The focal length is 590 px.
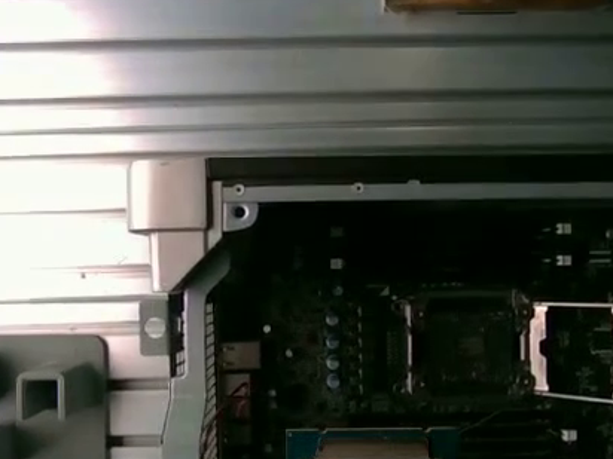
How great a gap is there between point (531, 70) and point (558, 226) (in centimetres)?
12.1

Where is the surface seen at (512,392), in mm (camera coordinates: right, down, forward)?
(138, 109, 382)

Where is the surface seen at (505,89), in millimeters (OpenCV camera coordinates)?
(142, -100, 421)

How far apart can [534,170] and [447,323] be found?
0.548 ft

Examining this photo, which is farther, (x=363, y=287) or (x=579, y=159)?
(x=363, y=287)

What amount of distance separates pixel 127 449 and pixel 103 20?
304 mm

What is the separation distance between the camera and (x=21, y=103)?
17.01 inches

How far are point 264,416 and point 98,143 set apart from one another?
22.3 centimetres

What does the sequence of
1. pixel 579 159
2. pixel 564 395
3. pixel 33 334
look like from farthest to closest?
pixel 33 334 > pixel 564 395 > pixel 579 159

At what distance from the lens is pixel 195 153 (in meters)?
0.425

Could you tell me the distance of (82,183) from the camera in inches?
16.77

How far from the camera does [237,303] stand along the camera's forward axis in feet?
1.285

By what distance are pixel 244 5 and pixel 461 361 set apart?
0.956 feet

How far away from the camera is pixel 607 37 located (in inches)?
16.61

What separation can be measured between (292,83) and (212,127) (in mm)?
64

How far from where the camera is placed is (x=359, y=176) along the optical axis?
0.813 feet

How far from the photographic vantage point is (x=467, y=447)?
1.246 ft

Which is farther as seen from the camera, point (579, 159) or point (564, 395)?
point (564, 395)

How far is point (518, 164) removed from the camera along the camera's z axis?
0.245 metres

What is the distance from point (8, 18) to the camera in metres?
0.437

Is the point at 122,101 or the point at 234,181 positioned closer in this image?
the point at 234,181

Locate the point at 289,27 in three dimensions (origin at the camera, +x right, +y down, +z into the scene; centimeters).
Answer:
(-1.2, -14.3, 43.0)

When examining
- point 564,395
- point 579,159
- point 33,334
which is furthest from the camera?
point 33,334
